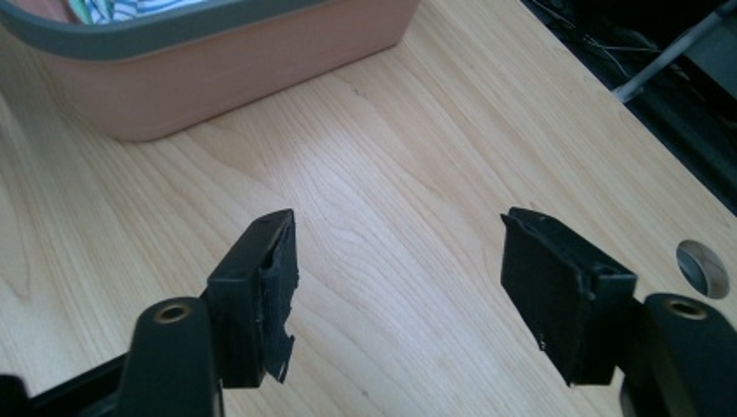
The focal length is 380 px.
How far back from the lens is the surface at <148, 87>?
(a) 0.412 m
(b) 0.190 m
(b) 0.190 m
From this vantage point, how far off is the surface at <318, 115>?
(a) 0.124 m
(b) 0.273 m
(b) 0.273 m
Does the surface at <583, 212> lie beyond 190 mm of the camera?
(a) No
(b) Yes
(b) Yes
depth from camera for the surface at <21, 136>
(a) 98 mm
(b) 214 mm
(b) 214 mm
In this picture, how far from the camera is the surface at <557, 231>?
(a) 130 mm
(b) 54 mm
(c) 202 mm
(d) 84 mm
(d) 84 mm
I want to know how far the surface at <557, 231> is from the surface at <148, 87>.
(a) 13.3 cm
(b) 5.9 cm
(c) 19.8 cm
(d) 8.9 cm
(c) 19.8 cm
